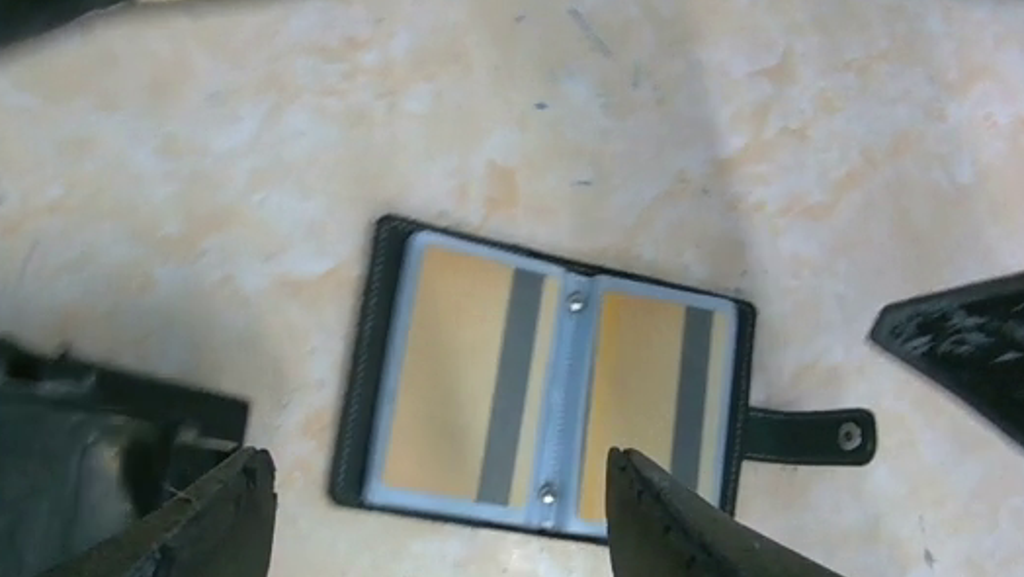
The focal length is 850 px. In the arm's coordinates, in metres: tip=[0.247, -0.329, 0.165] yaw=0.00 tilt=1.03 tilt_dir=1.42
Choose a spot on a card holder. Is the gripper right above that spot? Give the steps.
Card holder: at (542, 360)
Spot straight below the gripper: (330, 478)
Offset right in the picture ≈ 0.076 m
Offset up in the picture ≈ 0.043 m
Picture right, in the arm's axes = (cos(yaw), sin(yaw)) = (cos(0.00), sin(0.00)) = (1.000, 0.000)
Picture up, in the arm's axes = (-sin(yaw), cos(yaw)) = (0.000, 1.000)
Move = offset right * picture right + offset up * picture up = 0.076 * (1.000, 0.000) + 0.043 * (0.000, 1.000) = (0.076, 0.043) m
New position = tip + move = (0.247, -0.329) + (0.076, 0.043) = (0.323, -0.286) m
Length of the move = sqrt(0.076^2 + 0.043^2) = 0.087 m
Lined up (within 0.02 m)? 0.087 >= 0.02, so no
